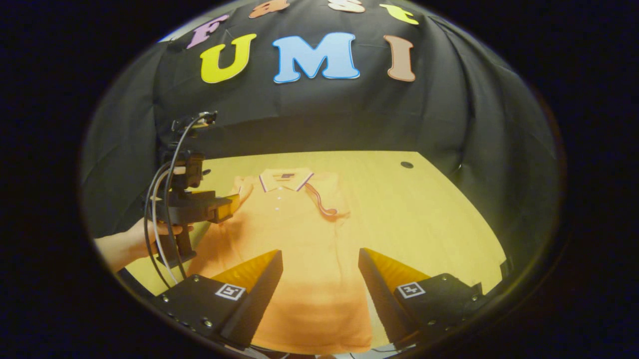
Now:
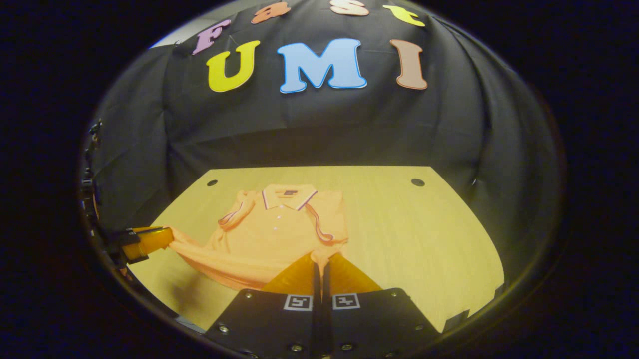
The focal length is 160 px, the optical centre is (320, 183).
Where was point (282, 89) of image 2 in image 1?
[276, 80]
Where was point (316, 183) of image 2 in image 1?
[311, 167]
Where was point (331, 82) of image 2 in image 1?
[325, 72]
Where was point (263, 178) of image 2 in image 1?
[257, 165]
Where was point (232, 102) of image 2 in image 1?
[224, 93]
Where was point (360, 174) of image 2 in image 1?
[352, 159]
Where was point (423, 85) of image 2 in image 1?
[412, 77]
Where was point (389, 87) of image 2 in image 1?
[380, 78]
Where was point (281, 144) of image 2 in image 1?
[274, 132]
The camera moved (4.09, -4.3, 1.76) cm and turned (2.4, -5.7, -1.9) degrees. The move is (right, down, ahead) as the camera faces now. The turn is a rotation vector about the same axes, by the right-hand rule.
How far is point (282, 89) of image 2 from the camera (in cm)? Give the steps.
Same point in image 1: (276, 80)
Lens distortion: too large to triangulate
Estimated depth ≈ 53.4 cm
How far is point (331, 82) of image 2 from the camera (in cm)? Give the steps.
Same point in image 1: (325, 72)
Lens distortion: too large to triangulate
Estimated depth ≈ 50.0 cm
